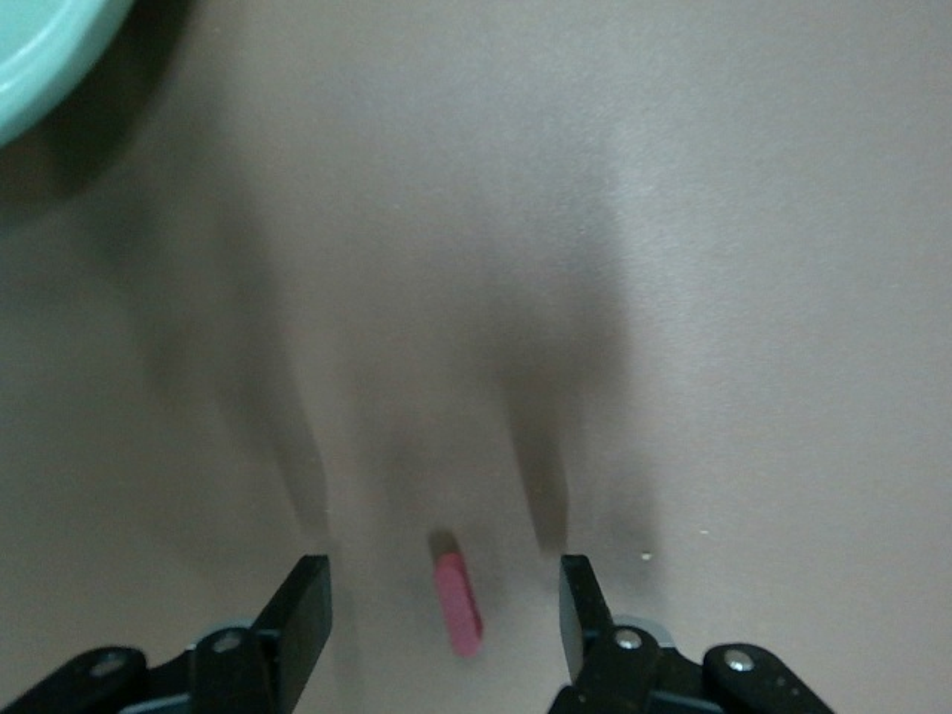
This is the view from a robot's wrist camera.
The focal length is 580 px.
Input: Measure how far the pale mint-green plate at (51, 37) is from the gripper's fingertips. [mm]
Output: 161mm.
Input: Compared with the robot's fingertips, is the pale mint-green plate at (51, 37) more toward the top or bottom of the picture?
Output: Top.
